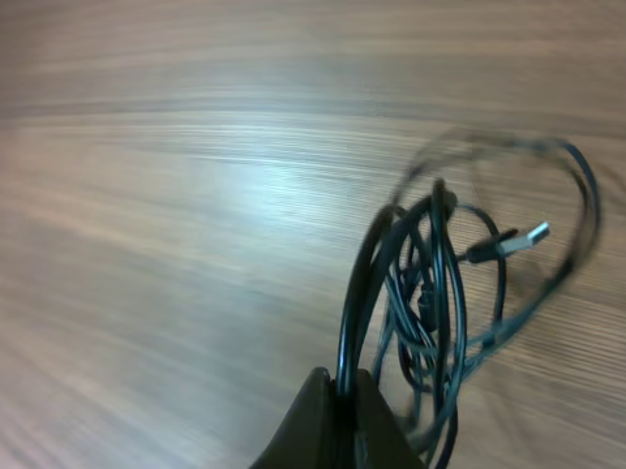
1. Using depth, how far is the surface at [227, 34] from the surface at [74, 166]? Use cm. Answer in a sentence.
The Euclidean distance from the surface at [227, 34] to the surface at [74, 166] measures 23.5 centimetres.
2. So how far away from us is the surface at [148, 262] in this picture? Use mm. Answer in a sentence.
The depth of the surface at [148, 262] is 417 millimetres.
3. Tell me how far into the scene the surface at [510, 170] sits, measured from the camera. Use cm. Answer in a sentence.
The distance between the lens and the surface at [510, 170] is 27.2 centimetres.
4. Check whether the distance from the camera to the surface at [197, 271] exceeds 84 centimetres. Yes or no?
no
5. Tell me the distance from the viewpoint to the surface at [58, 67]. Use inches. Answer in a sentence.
The z-distance from the camera to the surface at [58, 67] is 21.6 inches.
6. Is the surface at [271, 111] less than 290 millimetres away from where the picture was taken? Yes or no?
no
